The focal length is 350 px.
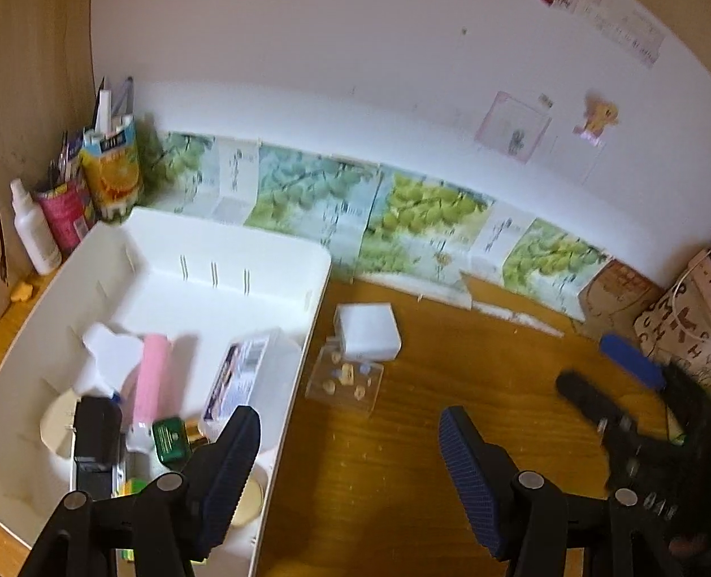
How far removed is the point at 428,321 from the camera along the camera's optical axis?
1.282 ft

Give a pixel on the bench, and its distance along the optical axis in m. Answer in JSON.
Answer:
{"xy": [374, 510], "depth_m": 0.243}

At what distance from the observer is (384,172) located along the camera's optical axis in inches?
16.15

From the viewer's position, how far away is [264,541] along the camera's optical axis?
0.684ft

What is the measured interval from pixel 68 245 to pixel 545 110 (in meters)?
0.600

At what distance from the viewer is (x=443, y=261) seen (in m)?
0.464

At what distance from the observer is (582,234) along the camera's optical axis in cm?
41.3

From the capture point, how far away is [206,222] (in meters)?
0.301

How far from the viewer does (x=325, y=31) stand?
0.292 meters

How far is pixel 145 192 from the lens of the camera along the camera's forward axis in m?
0.443

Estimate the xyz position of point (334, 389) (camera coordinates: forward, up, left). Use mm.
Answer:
(283, -85, 17)

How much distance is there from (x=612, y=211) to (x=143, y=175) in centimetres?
68.0

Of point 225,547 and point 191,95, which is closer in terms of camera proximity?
point 225,547

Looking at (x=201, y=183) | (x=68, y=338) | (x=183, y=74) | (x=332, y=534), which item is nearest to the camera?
(x=332, y=534)

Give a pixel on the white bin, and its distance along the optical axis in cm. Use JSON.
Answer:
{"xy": [255, 261], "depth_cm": 32.8}

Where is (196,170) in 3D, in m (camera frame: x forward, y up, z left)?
(0.434, 0.172, 0.221)

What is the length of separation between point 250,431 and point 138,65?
0.471 m

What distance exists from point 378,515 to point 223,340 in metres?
0.215

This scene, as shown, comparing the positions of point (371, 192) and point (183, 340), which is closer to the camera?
point (183, 340)
